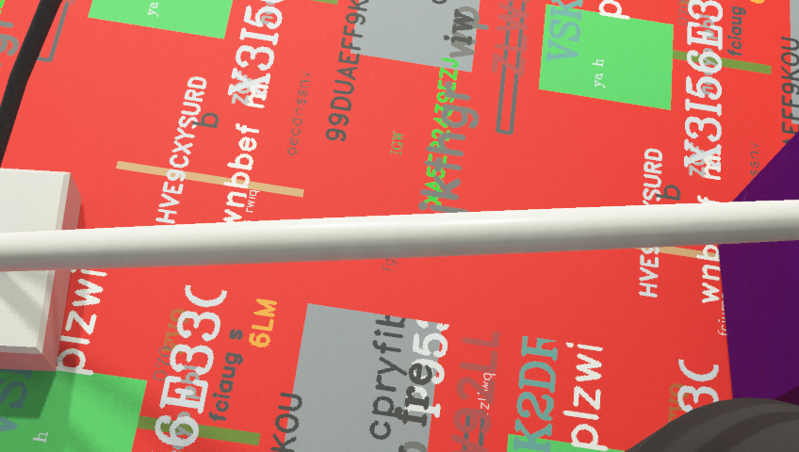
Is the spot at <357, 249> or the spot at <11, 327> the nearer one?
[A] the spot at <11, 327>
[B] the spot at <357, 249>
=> B
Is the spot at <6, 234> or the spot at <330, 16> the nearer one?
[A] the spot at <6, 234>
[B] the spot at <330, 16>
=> A
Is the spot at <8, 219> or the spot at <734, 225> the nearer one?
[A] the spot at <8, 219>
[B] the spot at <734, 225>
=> B
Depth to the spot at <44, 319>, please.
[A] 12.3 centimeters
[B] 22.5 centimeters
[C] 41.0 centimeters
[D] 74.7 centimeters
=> C
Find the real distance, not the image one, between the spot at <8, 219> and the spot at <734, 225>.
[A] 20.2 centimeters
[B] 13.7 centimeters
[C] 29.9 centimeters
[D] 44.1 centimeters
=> C
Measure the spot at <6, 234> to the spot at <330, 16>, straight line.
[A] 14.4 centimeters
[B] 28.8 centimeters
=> B
